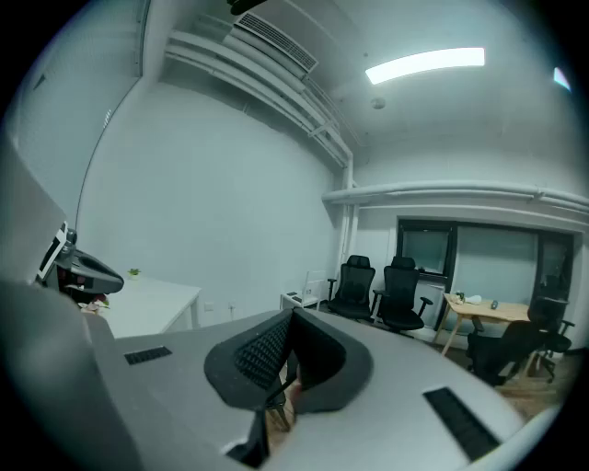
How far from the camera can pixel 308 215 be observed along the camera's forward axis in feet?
7.170

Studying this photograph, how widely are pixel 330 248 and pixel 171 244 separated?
2501 millimetres

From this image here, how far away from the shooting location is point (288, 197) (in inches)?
73.86

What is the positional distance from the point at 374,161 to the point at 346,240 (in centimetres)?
152.3

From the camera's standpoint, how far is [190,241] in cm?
112.8

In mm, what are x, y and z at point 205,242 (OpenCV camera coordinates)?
(-873, 28, 1224)

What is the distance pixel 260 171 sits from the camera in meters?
1.555

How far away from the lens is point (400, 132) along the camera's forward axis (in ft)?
5.632

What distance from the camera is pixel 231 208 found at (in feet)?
4.503

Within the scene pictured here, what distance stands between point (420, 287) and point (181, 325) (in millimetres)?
3285

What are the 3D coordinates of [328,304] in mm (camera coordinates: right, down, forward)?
(412, 802, 1607)

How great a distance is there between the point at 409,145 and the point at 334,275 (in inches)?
104.29

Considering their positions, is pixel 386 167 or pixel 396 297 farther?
pixel 386 167

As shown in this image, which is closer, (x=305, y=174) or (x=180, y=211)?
(x=180, y=211)

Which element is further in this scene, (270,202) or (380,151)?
(380,151)

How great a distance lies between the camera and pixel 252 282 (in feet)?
5.268

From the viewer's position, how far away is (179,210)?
40.60 inches

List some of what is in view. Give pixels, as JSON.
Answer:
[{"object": "chair leg", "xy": [276, 405]}]
